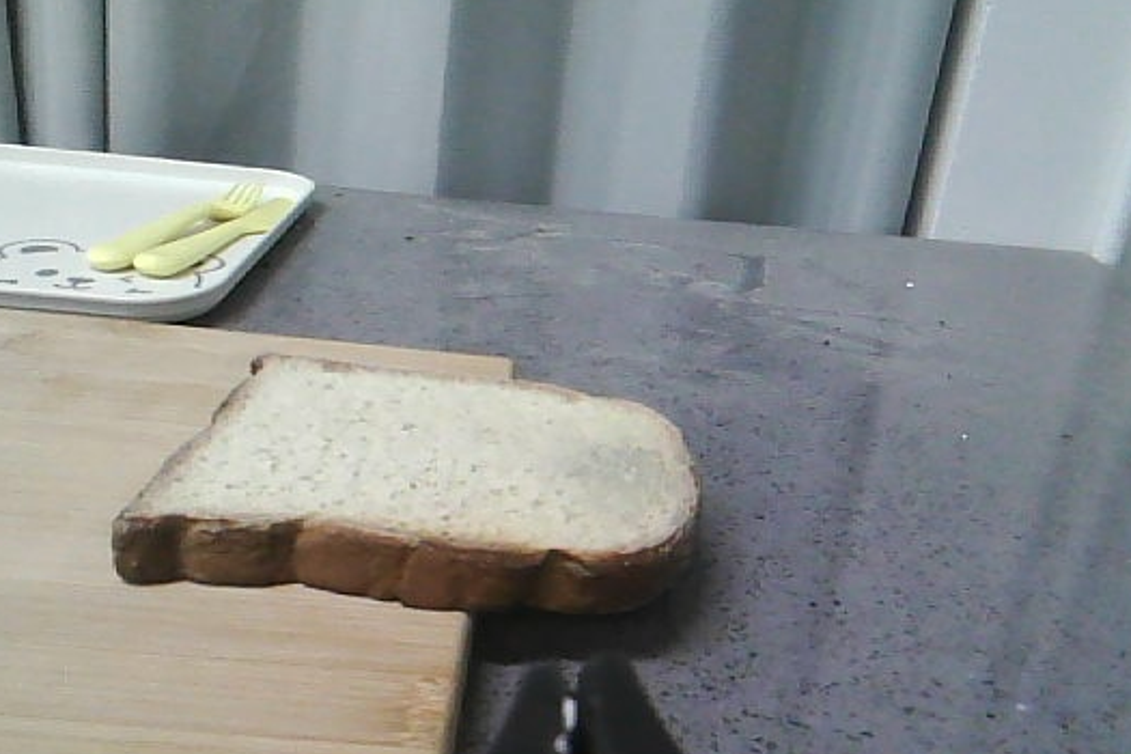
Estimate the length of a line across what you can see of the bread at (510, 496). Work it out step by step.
Actual span: about 13.7 cm
Opposite edges: (163, 465), (698, 513)
Span in the image = sqrt((698 - 163)^2 + (513 - 465)^2) = 537 px
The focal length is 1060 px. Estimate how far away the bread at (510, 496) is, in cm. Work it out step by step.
Depth = focal length * actual span / span in the image = 1060 * 13.7 / 537 = 27.0 cm
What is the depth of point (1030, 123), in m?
0.693
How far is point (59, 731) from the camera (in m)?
0.205
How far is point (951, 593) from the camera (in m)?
0.311
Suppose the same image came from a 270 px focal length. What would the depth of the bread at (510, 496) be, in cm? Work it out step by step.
Depth = focal length * actual span / span in the image = 270 * 13.7 / 537 = 6.9 cm
